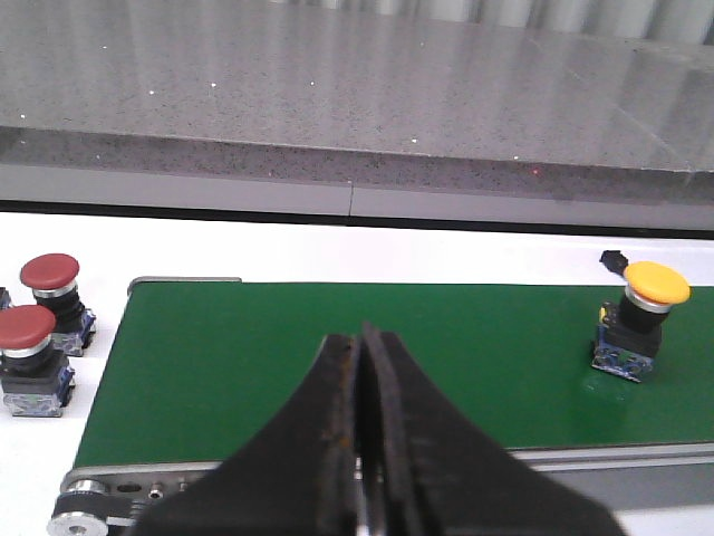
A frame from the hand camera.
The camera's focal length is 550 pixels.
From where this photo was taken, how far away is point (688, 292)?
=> The depth is 13.4 in.
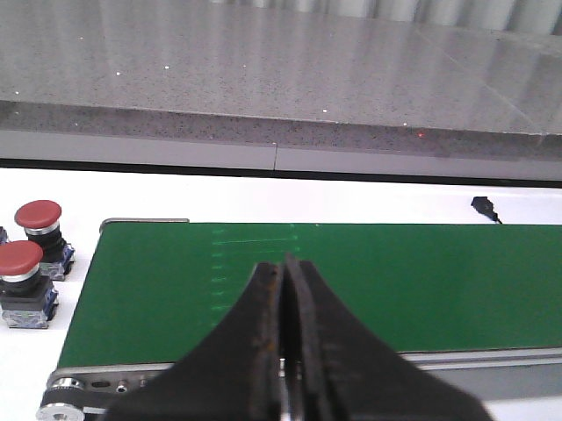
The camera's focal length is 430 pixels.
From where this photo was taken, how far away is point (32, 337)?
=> The depth is 14.7 in.
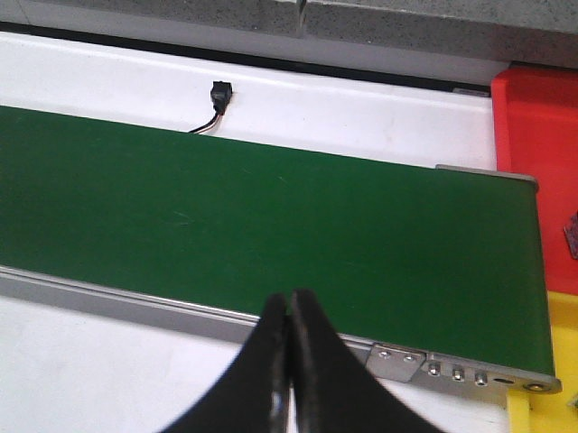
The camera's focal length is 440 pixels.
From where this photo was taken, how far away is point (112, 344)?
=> The depth is 14.0 in.
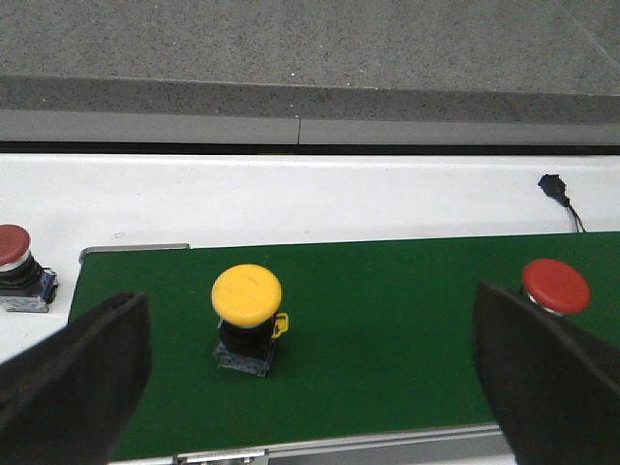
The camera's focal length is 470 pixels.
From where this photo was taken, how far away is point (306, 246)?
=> The depth is 14.9 in.
